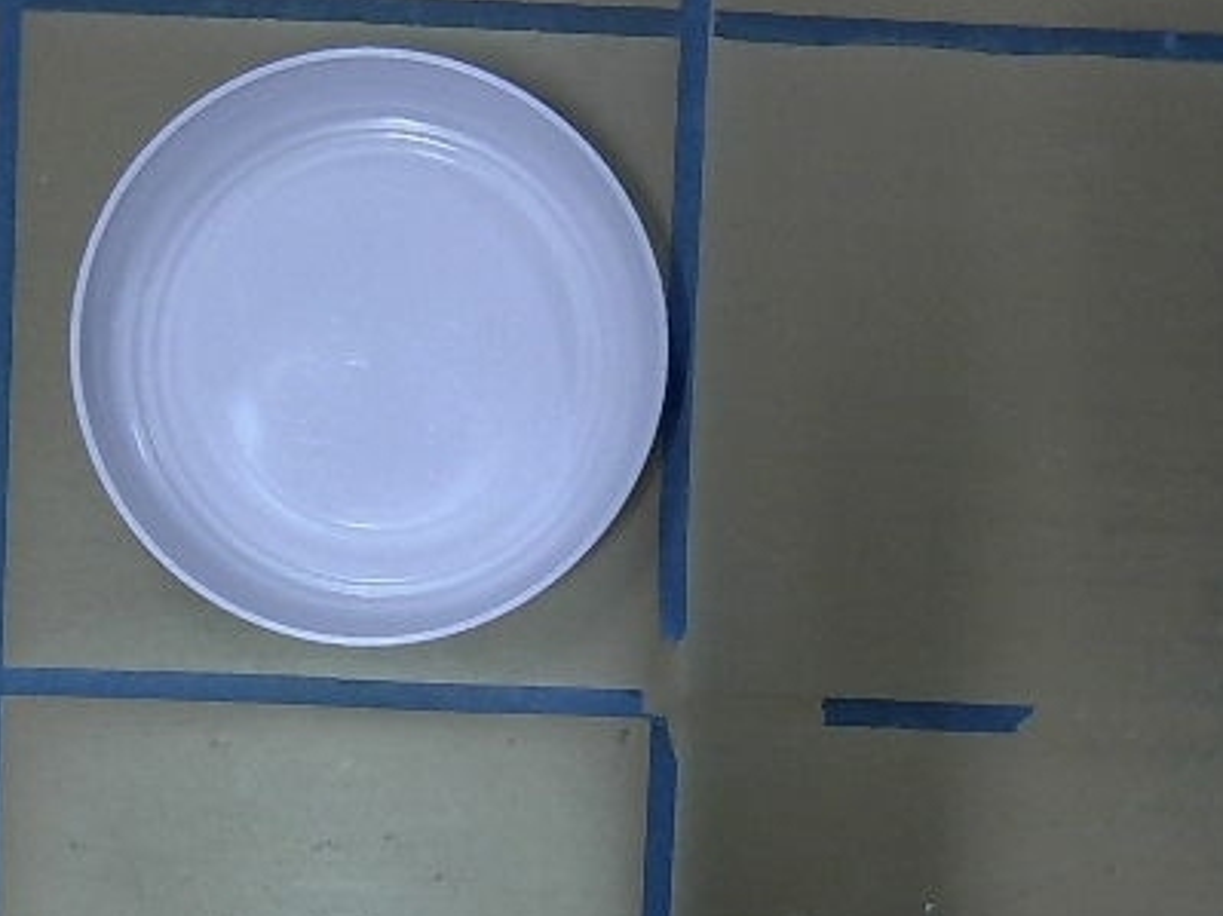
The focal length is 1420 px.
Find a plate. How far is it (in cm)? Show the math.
Position in the image: (369, 307)
Endpoints: (72, 346), (663, 346)
Apparent span = 663 - 72 = 591 px
Physical span ≈ 20.2 cm
Distance from the camera = focal length · physical span / apparent span = 1420 · 20.2 / 591 = 48.5 cm
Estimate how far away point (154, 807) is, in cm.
50.5
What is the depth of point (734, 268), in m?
0.502
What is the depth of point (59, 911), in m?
0.505
